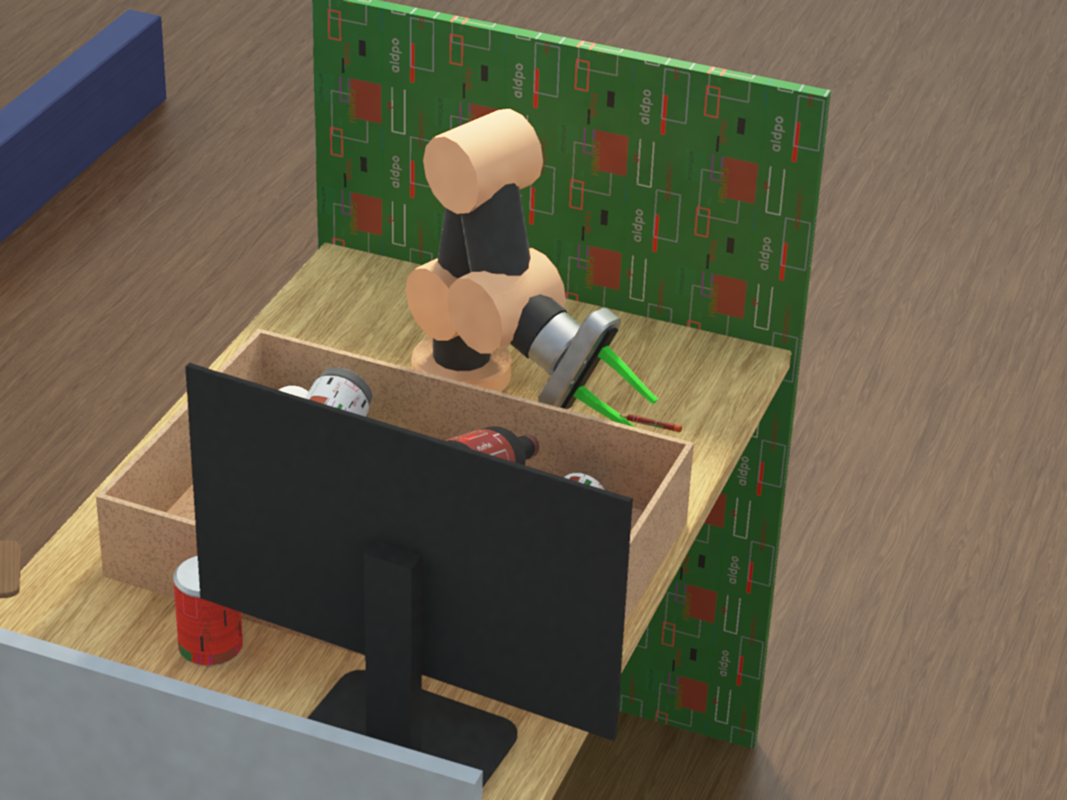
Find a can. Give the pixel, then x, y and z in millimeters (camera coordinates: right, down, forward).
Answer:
(204, 621), at (-371, 250, 2645)

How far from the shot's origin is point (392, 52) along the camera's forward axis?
3.252 meters

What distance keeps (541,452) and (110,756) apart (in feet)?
2.548

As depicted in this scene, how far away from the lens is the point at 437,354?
3.143 m

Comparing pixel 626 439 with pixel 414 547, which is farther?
pixel 626 439

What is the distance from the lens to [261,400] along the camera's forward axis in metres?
2.407

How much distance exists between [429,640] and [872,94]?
11.009 ft

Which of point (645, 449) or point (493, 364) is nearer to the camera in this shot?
point (645, 449)

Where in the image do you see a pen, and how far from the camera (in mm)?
(653, 422), 2925 mm

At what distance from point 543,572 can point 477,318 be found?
0.673 metres

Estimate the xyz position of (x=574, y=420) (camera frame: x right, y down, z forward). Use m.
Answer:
(0.051, 0.025, 2.918)

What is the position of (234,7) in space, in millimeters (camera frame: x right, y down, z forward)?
(-743, -975, 5843)

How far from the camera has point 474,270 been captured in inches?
117.15

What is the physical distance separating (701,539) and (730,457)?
18.40 inches

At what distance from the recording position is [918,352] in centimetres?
464.3

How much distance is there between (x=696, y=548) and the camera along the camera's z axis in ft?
11.539

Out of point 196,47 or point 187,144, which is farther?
point 196,47

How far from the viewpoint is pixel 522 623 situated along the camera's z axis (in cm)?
240.7

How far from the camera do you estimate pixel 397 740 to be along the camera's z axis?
254.2cm
